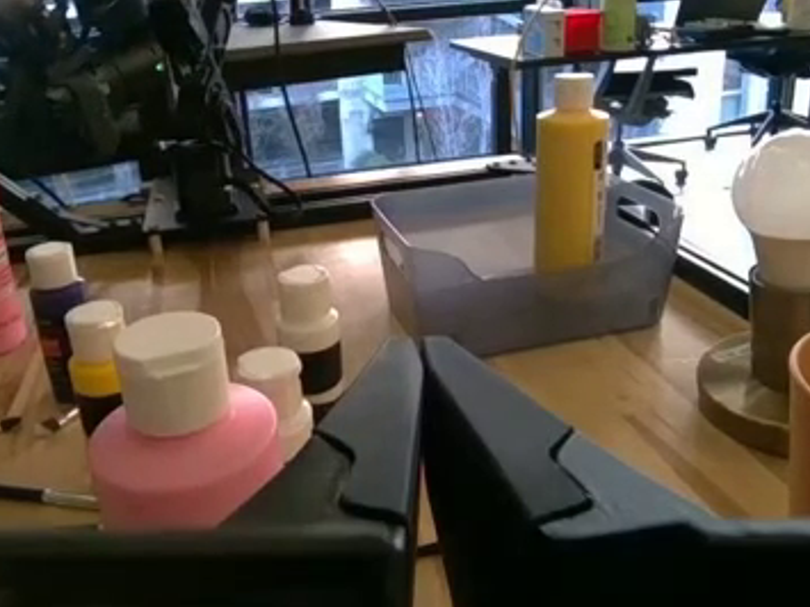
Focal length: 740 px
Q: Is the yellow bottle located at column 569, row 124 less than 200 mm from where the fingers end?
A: No.
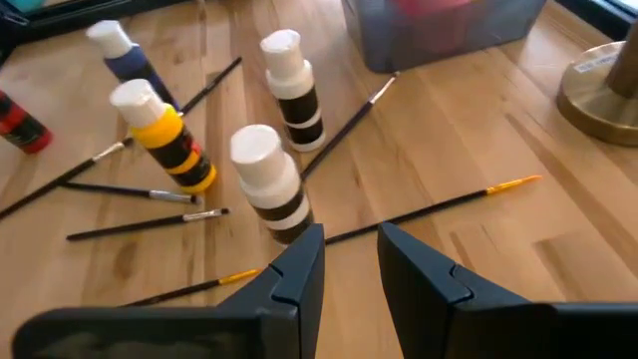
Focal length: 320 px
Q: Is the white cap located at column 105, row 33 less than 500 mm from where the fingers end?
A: Yes.
